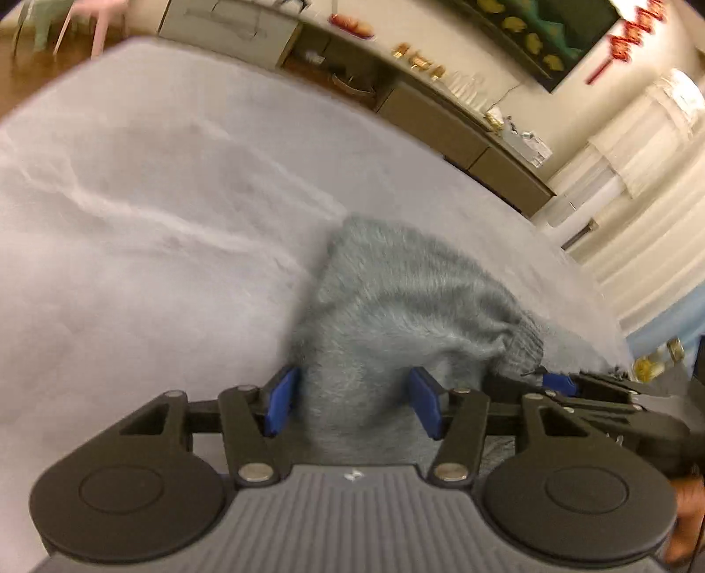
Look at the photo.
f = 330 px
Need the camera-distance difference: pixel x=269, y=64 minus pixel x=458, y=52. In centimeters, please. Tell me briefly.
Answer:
Roughly -18.6 cm.
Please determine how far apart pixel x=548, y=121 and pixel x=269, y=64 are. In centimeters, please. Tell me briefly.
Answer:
Straight line: 159.4 cm.
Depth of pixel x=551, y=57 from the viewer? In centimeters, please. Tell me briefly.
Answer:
113.2 cm or so.
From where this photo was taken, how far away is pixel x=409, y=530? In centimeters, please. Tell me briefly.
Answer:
About 5.0 cm.
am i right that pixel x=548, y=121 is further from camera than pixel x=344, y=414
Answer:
yes
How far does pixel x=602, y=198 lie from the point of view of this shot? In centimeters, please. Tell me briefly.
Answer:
151.1 cm.
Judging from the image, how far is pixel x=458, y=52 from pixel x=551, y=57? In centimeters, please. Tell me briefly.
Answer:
Close to 52.1 cm.
